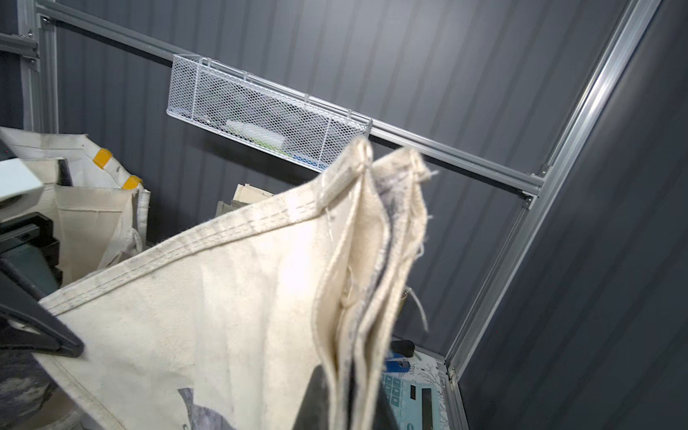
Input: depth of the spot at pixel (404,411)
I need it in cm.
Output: The camera is 51.5 centimeters from the spot at pixel (404,411).
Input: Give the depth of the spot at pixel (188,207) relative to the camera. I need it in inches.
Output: Close to 29.3 inches.
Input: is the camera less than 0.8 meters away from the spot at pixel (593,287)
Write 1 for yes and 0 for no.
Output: 1
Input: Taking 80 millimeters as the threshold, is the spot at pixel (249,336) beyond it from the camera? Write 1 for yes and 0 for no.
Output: 1
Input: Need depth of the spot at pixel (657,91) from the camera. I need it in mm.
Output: Roughly 422 millimeters.
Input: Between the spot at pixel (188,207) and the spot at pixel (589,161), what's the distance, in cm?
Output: Best guess: 89.4 centimeters.
